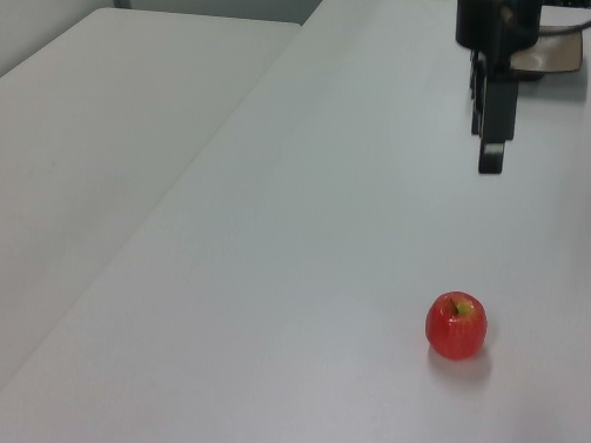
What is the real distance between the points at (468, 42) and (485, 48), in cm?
1.8
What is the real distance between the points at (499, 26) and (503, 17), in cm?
0.9
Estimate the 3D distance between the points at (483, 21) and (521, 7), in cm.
3.3
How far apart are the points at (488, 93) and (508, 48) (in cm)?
4.8
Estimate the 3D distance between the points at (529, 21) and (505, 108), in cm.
8.1
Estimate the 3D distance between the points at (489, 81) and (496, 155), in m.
0.078
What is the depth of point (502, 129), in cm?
64.9
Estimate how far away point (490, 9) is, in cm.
62.8
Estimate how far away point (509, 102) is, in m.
0.630
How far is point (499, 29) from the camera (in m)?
0.634
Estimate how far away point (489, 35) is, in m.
0.638
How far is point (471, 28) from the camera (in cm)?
64.6
